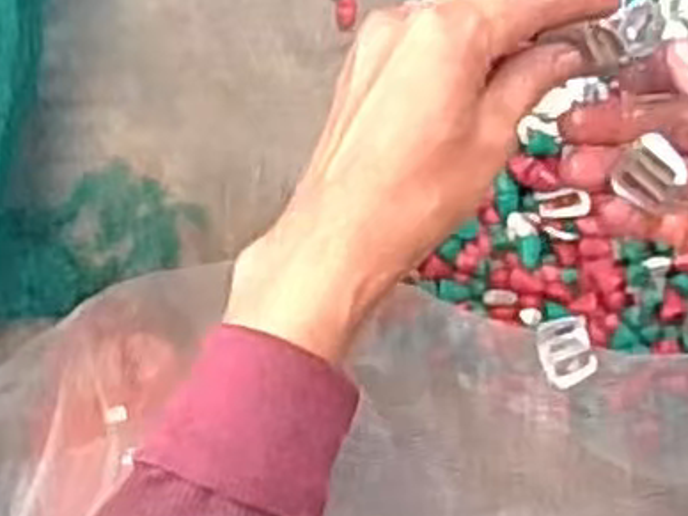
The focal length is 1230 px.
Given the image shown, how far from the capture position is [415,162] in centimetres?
37.8

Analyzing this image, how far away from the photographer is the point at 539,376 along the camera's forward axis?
0.608 m

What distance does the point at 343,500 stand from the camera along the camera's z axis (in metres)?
0.566

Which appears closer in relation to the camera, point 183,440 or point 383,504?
point 183,440

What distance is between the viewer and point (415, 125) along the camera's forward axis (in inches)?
14.90

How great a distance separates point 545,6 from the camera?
40.6 cm

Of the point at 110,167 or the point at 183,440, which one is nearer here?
the point at 183,440

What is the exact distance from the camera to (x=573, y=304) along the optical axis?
2.037 ft

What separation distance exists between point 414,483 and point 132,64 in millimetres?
271

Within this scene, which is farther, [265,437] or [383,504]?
[383,504]

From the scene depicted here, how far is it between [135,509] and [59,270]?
10.51 inches

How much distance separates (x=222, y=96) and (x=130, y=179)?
6.5 cm

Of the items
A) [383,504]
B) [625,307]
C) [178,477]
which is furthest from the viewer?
[625,307]

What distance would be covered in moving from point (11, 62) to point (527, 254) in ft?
0.878

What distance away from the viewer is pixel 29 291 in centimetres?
58.6

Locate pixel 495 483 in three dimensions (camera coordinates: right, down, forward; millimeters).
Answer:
(62, 91, 499)

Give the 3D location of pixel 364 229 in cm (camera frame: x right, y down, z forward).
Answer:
(0.6, -0.9, 37.5)

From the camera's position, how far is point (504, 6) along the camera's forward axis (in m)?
0.394

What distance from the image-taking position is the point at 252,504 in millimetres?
358

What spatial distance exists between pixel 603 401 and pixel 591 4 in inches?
10.00

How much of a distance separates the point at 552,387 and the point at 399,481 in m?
0.101

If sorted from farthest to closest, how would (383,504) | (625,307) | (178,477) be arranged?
(625,307)
(383,504)
(178,477)

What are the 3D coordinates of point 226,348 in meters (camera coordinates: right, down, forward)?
(-0.036, 0.027, 0.373)
